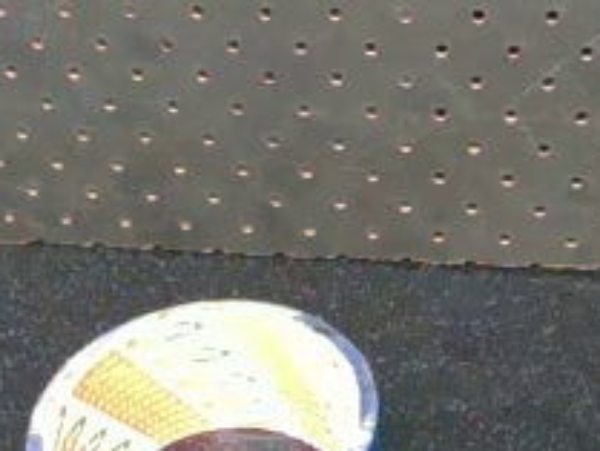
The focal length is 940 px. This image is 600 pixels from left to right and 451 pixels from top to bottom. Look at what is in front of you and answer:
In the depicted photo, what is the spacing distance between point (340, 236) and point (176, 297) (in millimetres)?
69

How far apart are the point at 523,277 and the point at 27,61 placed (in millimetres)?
212

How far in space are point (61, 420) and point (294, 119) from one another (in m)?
0.152

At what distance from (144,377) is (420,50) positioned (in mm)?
149

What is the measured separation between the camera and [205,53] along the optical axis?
354 millimetres

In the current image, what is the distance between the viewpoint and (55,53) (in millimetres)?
367

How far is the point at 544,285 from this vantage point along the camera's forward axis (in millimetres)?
363

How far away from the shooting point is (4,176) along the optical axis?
0.399 m

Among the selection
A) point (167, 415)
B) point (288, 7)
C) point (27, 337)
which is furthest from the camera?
point (27, 337)

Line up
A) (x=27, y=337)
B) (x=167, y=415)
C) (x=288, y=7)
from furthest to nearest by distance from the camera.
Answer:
1. (x=27, y=337)
2. (x=288, y=7)
3. (x=167, y=415)

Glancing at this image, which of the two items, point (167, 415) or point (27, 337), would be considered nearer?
point (167, 415)

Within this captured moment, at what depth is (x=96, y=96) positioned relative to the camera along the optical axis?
0.372 meters

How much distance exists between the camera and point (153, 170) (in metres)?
0.383

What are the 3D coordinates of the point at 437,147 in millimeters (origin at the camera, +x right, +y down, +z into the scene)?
(53, -30, 354)

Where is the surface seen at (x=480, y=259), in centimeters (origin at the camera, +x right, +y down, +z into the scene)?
(7.3, 1.3, 37.4)

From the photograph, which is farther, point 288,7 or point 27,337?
point 27,337

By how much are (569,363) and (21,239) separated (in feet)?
0.768

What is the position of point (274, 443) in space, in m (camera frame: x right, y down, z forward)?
(-0.007, 0.069, 0.306)

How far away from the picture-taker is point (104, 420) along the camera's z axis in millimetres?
278

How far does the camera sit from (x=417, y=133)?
0.353m

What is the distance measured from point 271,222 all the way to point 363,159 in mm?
48

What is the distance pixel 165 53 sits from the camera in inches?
14.06
